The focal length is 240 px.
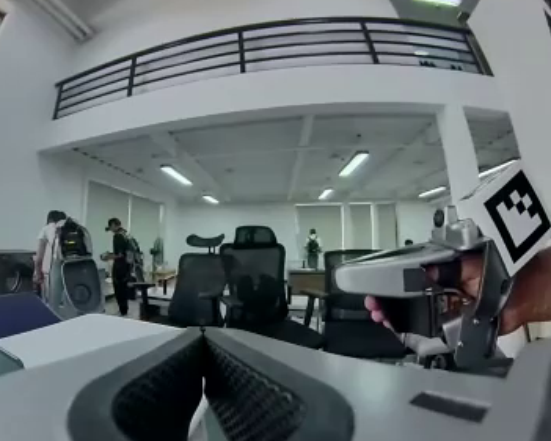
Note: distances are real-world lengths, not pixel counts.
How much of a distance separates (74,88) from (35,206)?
210.4 cm

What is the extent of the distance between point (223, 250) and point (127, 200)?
467.5 cm

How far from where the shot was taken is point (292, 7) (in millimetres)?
2675

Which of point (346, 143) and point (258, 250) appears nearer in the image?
point (258, 250)

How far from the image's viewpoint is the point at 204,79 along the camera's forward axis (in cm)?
263.2

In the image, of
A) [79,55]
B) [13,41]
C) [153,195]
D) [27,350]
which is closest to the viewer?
[27,350]

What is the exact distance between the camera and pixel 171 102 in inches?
93.59

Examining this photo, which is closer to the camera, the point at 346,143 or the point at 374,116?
the point at 374,116

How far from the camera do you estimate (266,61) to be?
8.490ft

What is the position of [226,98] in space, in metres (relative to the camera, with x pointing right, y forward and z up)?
(-0.467, 2.357, 1.331)

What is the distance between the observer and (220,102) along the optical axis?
7.737ft

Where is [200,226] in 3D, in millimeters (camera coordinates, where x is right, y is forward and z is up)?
(-2018, 6213, -180)

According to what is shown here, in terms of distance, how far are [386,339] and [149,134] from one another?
10.807 ft

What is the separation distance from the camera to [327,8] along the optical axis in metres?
2.682

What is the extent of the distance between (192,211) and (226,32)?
460.0cm

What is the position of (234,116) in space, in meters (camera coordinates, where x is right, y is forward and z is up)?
(-0.405, 2.463, 1.144)

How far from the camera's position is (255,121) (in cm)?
306.5

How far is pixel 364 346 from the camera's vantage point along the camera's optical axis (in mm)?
1451

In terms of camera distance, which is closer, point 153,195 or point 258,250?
point 258,250

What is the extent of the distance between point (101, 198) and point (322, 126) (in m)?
4.491

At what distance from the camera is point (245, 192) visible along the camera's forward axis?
19.313ft

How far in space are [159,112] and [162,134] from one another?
54.8cm

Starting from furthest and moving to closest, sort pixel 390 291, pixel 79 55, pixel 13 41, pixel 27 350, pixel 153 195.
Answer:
pixel 153 195 → pixel 79 55 → pixel 13 41 → pixel 27 350 → pixel 390 291
